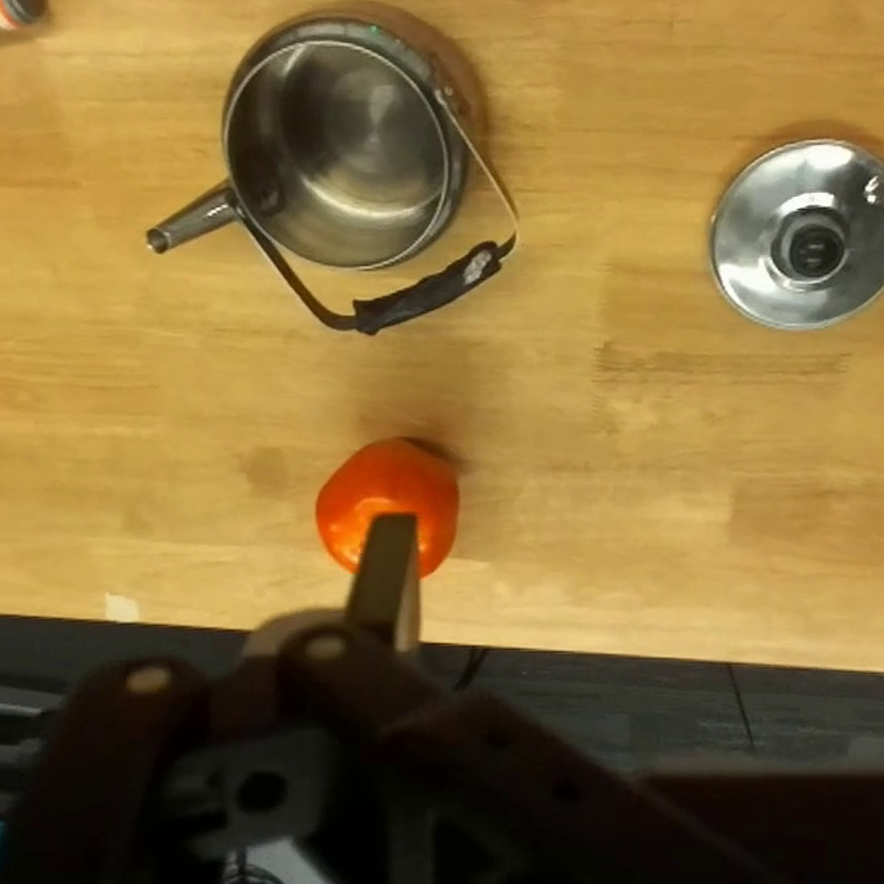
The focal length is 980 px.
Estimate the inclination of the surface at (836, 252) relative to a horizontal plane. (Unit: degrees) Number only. 5
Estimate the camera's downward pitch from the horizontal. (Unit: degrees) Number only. 57
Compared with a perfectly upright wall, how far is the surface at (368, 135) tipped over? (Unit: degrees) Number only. 82
